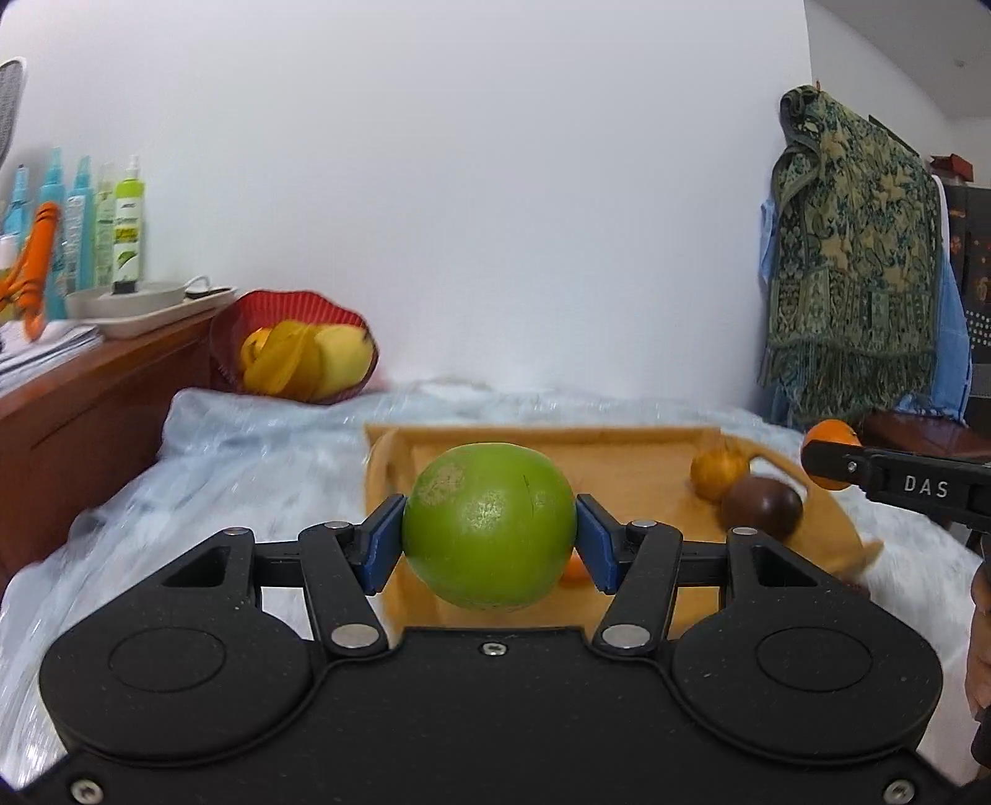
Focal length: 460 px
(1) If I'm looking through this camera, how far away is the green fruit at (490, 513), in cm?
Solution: 12.0 centimeters
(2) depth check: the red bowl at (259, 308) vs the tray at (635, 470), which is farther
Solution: The red bowl
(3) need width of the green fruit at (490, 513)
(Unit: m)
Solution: 0.050 meters
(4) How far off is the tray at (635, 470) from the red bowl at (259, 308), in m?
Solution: 0.520 meters
